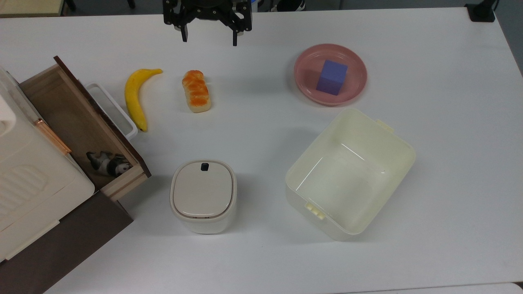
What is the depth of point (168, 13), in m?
0.61
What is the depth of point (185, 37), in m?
0.66
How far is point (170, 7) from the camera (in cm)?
59.6
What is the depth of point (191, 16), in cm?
60.6
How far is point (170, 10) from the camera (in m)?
0.60
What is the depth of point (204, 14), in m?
0.61
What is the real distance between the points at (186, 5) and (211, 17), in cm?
4.4
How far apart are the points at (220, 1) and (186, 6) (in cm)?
7.0
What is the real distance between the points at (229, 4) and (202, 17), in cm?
5.7
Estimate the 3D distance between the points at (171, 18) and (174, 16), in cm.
1.4
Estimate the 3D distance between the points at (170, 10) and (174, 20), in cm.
2.8
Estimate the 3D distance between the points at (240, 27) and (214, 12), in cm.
6.3
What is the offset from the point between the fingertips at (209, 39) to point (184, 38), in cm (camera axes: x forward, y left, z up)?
-1.7, 4.5, -0.2
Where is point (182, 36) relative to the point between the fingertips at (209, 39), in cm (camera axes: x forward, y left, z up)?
-2.0, 4.6, -0.1
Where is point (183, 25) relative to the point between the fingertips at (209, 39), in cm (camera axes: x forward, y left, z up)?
-4.7, 3.9, 1.0
